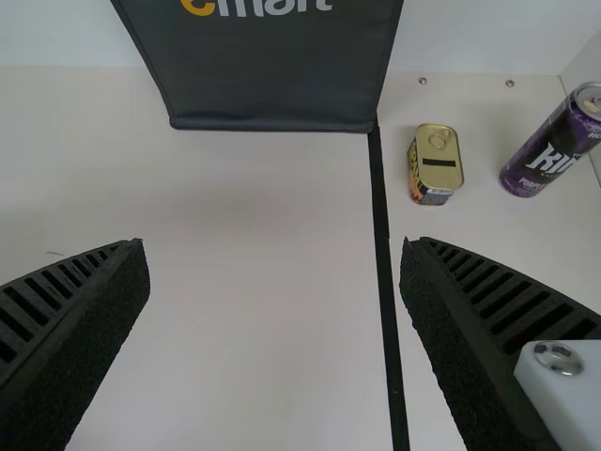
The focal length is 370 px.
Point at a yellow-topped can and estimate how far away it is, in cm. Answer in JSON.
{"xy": [436, 160], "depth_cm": 47.1}
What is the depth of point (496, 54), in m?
0.576
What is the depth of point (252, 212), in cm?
48.7
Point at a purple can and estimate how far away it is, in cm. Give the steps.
Location: (550, 150)
Edges: (541, 125), (578, 159)
Apparent span = √((578 − 541)² + (159 − 125)²) = 50 px
Physical span ≈ 5.5 cm
Distance = focal length × physical span ÷ apparent span = 370 × 5.5 ÷ 50 = 40.7 cm
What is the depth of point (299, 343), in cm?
41.8
